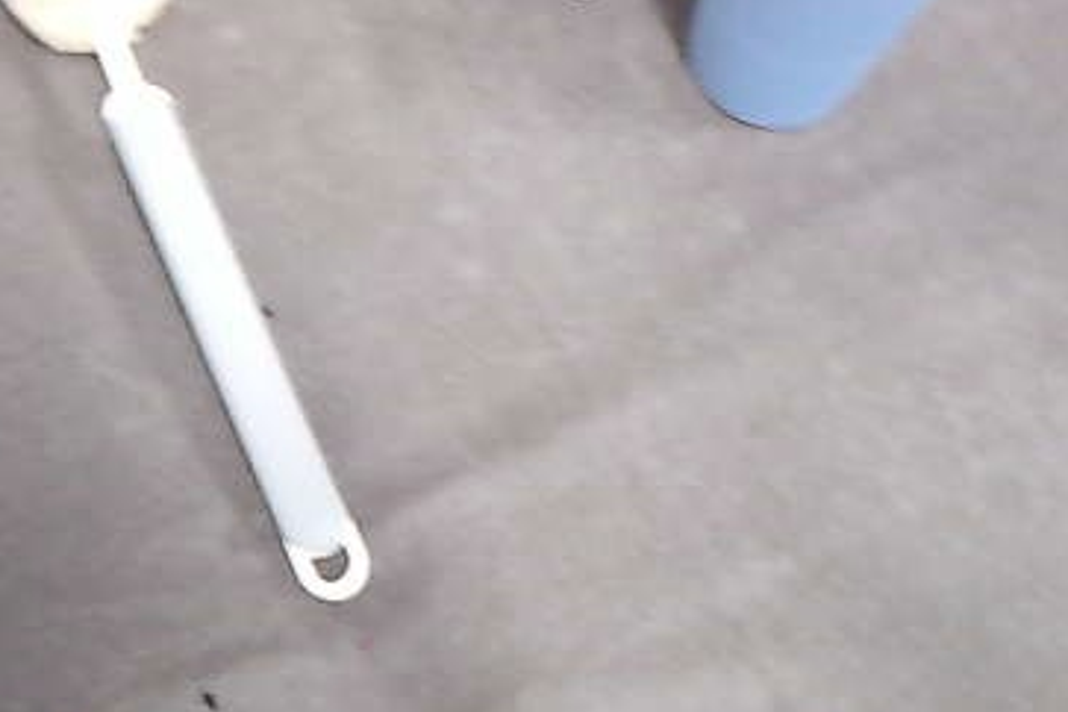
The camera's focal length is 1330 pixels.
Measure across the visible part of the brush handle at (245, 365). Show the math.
Real size ≈ 17.0 cm
Endpoints: (123, 80), (346, 599)
Apparent size = sqrt((346 - 123)^2 + (599 - 80)^2) = 565 px
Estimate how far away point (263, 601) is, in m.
0.359
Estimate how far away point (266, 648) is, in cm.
35.4
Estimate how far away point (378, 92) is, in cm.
44.0
